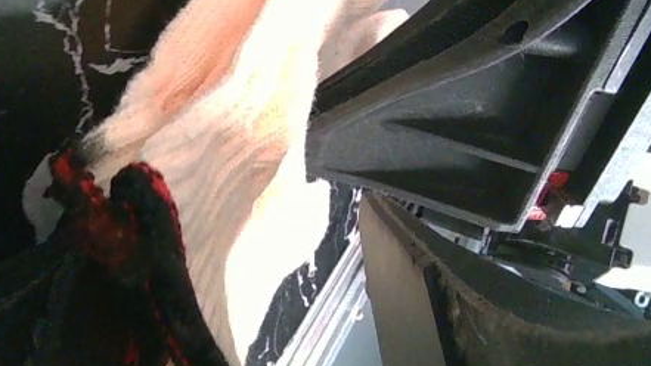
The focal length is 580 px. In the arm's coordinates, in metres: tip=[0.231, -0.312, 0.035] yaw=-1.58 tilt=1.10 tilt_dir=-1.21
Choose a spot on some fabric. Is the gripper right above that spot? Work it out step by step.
Fabric: pixel (216, 109)
Going straight down, the gripper lands at: (168, 174)
Error right in the image ~ -0.006 m (measured in the arm's xy plane; from this camera angle, the point appears right of the landing spot)
Error up in the image ~ 0.028 m
Image right, in the arm's axes = (cos(yaw), sin(yaw)) = (cos(-1.58), sin(-1.58)) = (-0.009, -1.000)
Image up, in the arm's axes = (-sin(yaw), cos(yaw)) = (1.000, -0.009)
Move = error right * image right + error up * image up = -0.006 * (-0.009, -1.000) + 0.028 * (1.000, -0.009) = (0.028, 0.006) m
Goal = tip + move = (0.231, -0.312) + (0.028, 0.006) = (0.259, -0.306) m
Length of the move = sqrt(0.028**2 + 0.006**2) = 0.029 m
Lined up (within 0.02 m)? 0.029 >= 0.02, so no
